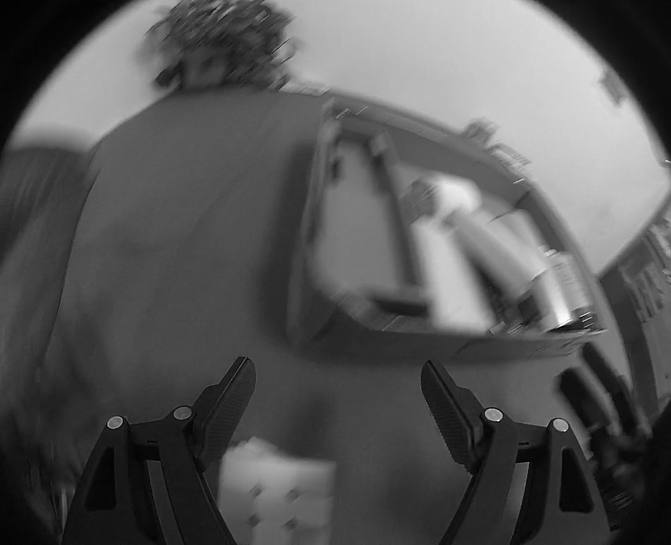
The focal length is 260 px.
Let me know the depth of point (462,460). It's about 62 mm away.
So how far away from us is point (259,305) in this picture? I'd say 198 mm.
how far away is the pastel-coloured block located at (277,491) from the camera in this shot About 92 mm from the camera.
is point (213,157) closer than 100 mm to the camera No.
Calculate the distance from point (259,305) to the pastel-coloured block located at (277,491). Roughly 138 mm.
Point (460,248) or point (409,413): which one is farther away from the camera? That would be point (460,248).
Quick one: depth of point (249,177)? That's 283 mm.
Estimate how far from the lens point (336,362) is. 188 mm.
